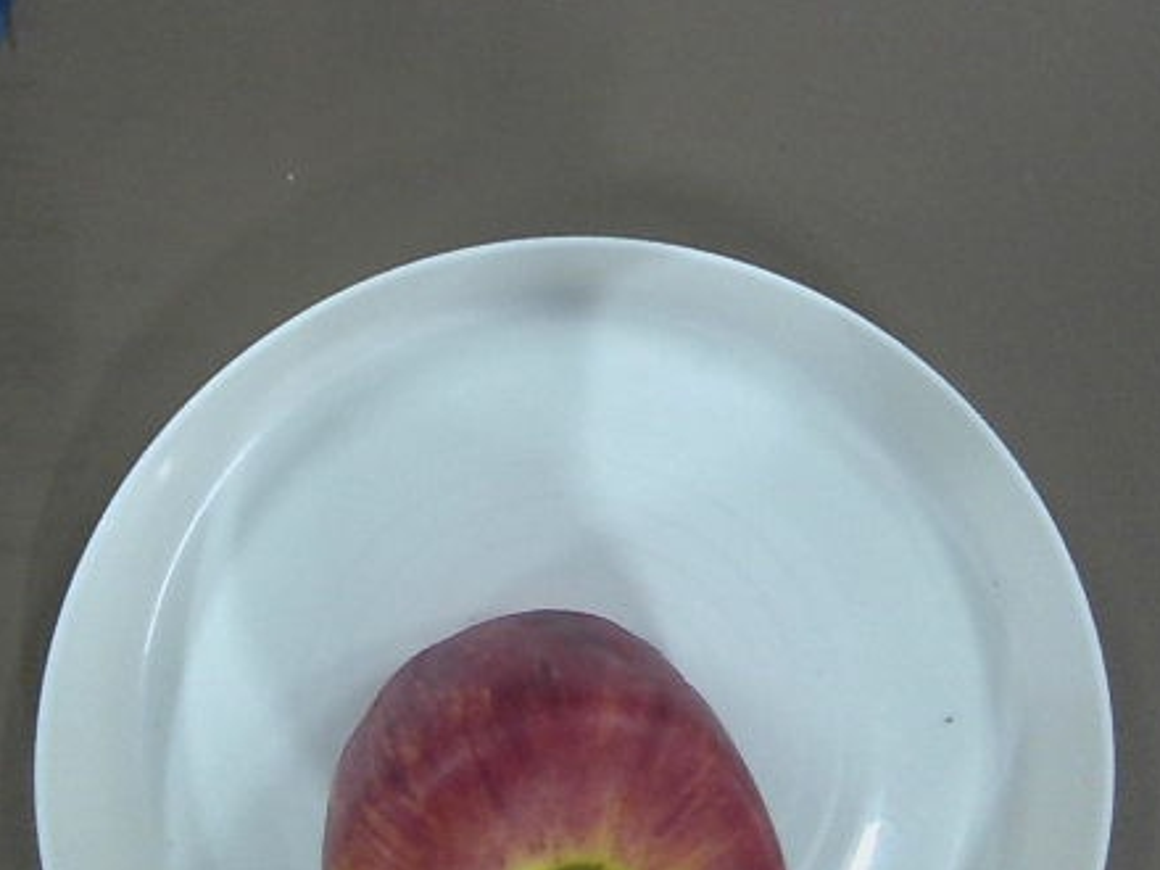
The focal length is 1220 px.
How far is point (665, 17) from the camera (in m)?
0.230
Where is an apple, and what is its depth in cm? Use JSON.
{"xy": [536, 757], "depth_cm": 16.9}
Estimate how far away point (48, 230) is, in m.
0.230
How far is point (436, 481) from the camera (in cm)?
22.6
